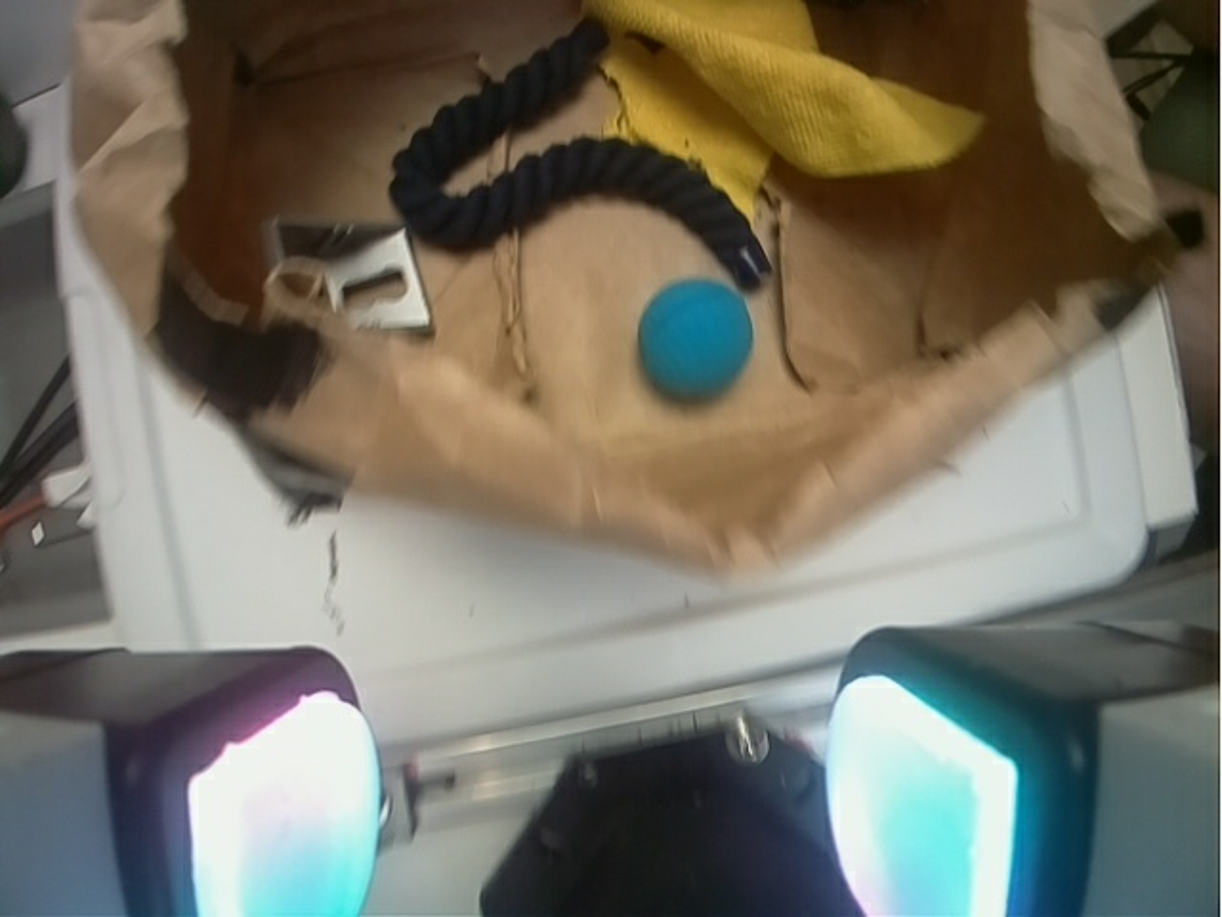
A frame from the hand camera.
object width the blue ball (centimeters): 4.2
